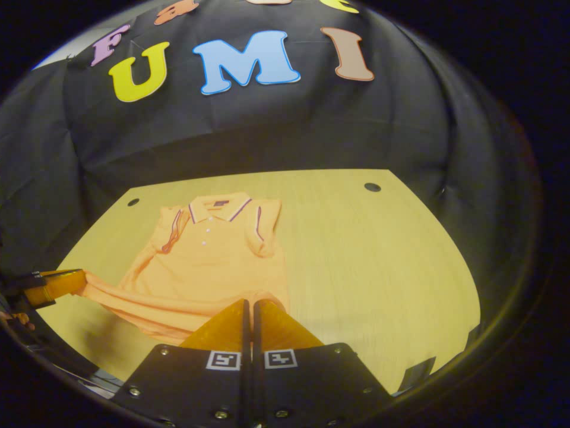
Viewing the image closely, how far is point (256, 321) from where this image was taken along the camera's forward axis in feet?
0.333

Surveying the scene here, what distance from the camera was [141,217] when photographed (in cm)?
47.3

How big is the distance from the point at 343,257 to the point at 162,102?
2.669 feet

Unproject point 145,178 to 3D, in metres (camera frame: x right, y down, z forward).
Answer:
(-0.604, -0.190, 0.662)

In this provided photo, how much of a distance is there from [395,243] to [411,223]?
0.351 ft

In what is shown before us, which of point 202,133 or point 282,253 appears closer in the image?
point 282,253

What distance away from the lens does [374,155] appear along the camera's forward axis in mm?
660

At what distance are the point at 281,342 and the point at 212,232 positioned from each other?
371 mm

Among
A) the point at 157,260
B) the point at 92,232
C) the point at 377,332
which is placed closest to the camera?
the point at 377,332

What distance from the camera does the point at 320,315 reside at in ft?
0.812

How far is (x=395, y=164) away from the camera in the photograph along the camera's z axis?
0.673 m

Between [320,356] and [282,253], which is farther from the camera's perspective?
[282,253]

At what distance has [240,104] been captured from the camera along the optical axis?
21.26 inches

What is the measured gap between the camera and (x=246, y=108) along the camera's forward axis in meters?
0.550

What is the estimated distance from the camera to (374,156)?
0.664 m

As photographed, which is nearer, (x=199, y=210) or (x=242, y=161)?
(x=199, y=210)

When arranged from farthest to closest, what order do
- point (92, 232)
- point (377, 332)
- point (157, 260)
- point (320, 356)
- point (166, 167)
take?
point (166, 167) > point (92, 232) > point (157, 260) > point (377, 332) > point (320, 356)

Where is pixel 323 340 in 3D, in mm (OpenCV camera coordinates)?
(67, 201, 211)

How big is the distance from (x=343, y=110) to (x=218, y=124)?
1.470ft

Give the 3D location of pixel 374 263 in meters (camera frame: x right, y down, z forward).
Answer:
(0.177, 0.103, 0.325)

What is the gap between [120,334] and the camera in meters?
0.165

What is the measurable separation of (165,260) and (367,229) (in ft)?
1.474

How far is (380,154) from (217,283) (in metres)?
0.737
